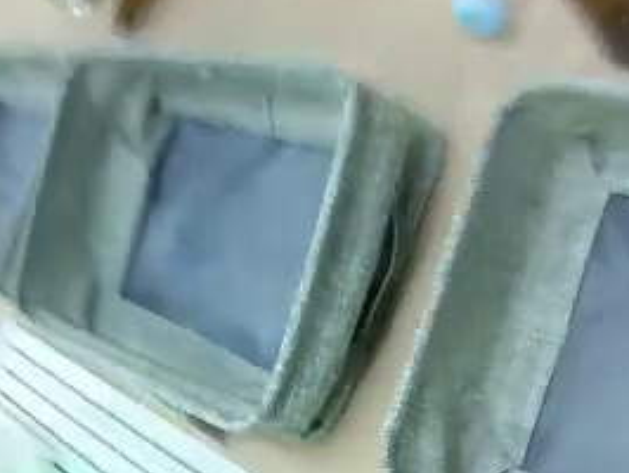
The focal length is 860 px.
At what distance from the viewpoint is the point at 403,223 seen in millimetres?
537

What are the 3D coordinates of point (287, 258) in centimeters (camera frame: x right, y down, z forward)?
(-1.9, 1.6, 60.3)

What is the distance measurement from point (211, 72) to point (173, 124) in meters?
0.13

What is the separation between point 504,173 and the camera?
45.0cm

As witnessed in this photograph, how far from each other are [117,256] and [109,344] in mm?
104

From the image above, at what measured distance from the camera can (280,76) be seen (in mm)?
542

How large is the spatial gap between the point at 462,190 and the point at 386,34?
0.466 ft

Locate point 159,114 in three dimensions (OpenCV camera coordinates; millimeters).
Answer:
(-127, -103, 710)

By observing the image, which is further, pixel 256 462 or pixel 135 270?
pixel 135 270

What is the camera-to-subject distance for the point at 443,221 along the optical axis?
1.769 feet

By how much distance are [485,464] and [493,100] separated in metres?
0.22

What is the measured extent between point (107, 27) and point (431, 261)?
470 millimetres

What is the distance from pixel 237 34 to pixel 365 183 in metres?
0.27

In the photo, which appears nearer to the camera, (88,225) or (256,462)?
(256,462)

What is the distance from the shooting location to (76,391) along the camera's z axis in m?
0.94

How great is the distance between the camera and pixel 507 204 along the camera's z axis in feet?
1.51

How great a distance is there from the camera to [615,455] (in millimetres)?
425

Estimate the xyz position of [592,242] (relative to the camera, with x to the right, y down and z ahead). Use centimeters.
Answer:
(15.6, 0.1, 46.7)

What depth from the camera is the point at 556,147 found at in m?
0.47

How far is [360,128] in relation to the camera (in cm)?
48.7
